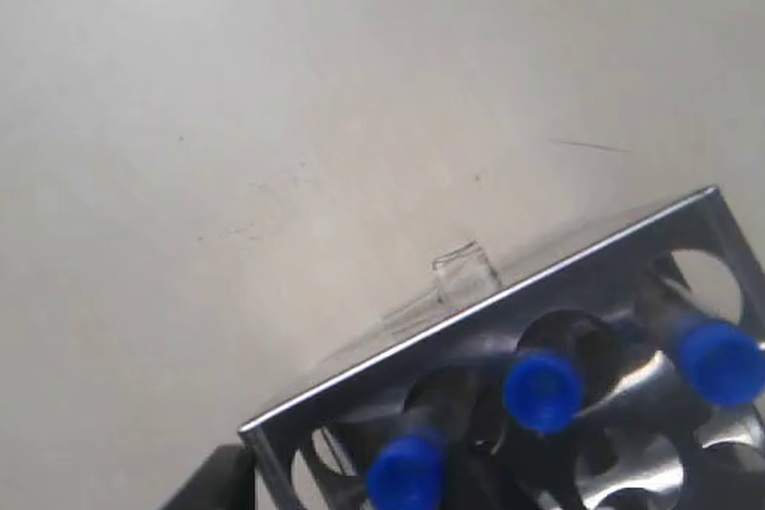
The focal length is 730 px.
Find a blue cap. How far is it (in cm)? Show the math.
Location: (543, 391)
Endpoints: (521, 425), (566, 358)
Span in pixels = √((566 - 521)² + (425 - 358)²) = 81 px
Actual span ≈ 1.3 cm
Depth = focal length · actual span / span in pixels = 730 · 1.3 / 81 = 11.7 cm
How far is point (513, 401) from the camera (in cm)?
11.5
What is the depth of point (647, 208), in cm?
23.0
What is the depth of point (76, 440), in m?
0.24
